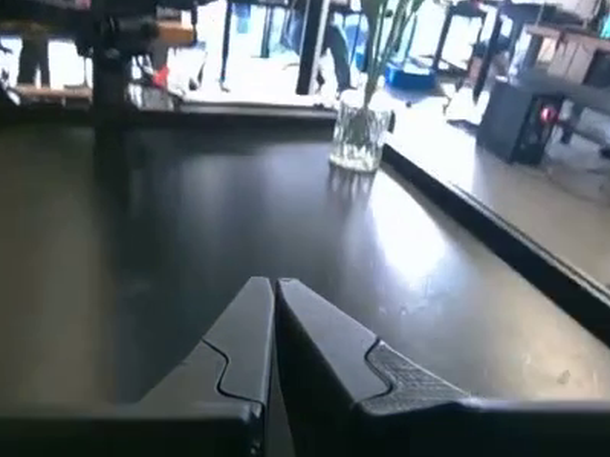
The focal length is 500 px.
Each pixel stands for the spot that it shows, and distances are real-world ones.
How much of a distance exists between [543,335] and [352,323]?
0.35 m

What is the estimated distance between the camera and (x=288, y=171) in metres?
0.61

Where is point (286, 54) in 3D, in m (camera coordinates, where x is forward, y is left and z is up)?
(3.961, 0.158, 1.398)

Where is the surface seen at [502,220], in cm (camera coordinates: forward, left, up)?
(51.8, -19.1, 0.8)

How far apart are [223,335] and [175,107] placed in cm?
68.5

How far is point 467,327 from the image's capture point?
1.253ft

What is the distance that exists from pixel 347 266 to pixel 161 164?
279 mm

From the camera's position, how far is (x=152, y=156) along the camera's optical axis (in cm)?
59.9

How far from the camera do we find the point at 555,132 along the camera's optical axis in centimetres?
357.6

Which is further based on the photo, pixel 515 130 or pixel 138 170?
pixel 515 130

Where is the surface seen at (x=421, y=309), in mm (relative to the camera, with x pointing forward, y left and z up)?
(394, -86, -61)

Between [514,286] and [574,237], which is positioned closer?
[514,286]

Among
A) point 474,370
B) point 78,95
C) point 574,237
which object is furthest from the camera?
point 574,237

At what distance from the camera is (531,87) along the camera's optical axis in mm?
3368

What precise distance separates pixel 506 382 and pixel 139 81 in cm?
57.4

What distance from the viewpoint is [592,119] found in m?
3.40

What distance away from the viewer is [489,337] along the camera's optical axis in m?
0.38

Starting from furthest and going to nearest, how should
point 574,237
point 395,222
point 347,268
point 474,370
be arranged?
point 574,237
point 395,222
point 347,268
point 474,370

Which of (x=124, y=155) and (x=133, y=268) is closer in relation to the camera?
(x=133, y=268)

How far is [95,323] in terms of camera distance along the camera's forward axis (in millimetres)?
318

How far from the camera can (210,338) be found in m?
0.07

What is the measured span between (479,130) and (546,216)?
1.19m

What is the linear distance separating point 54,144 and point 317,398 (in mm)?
625
